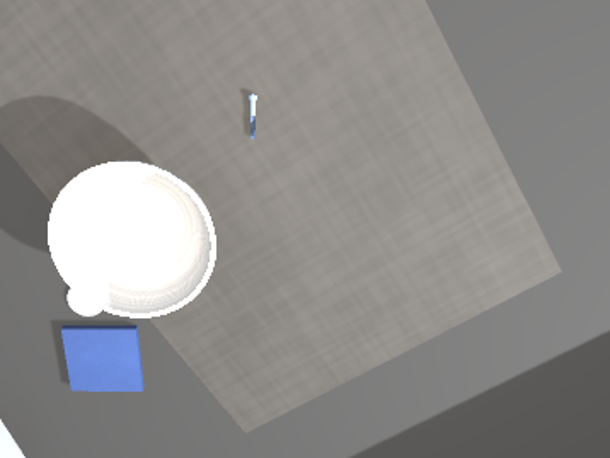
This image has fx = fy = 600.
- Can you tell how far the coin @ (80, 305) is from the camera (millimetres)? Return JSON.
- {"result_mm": 391}
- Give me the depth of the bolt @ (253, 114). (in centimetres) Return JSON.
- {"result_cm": 35.1}
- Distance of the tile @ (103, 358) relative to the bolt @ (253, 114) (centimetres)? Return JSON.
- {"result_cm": 19.9}
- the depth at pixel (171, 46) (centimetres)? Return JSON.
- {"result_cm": 33.8}
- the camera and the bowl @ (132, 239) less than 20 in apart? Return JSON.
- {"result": true}
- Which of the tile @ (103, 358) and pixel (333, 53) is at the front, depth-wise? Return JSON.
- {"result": "pixel (333, 53)"}
